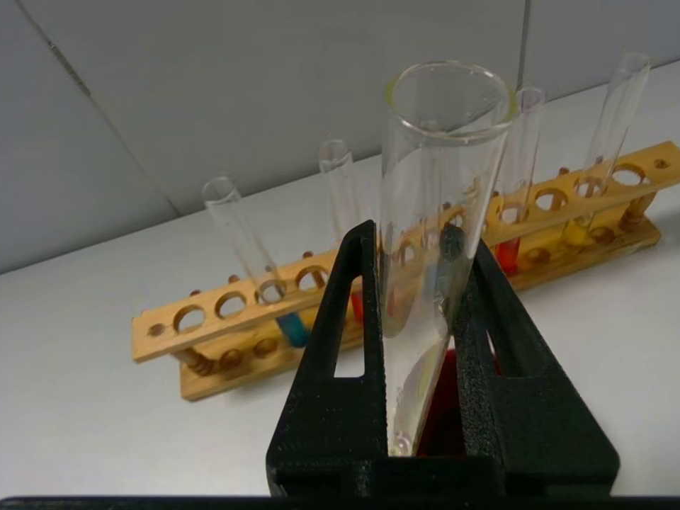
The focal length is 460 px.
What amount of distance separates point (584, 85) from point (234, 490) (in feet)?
1.765

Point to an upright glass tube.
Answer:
(435, 212)

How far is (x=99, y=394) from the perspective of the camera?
41.3cm

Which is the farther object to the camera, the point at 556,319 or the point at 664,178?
the point at 556,319

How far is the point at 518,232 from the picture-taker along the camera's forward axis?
1.028 feet

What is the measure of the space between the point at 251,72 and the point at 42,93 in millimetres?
175

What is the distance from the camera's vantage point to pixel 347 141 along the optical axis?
0.500 meters

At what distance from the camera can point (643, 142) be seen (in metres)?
0.444

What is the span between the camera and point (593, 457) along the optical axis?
0.064 m

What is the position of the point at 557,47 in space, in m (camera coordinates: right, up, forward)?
(0.227, 0.217, 0.458)

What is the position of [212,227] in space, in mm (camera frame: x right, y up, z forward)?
(-136, 30, 505)

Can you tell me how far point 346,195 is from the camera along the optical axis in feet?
0.855

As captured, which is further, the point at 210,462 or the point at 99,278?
the point at 99,278

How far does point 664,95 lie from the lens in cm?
47.5

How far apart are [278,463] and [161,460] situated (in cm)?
34.7

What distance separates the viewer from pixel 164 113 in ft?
1.436

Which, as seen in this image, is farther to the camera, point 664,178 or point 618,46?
point 618,46

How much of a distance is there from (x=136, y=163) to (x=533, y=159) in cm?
38.1
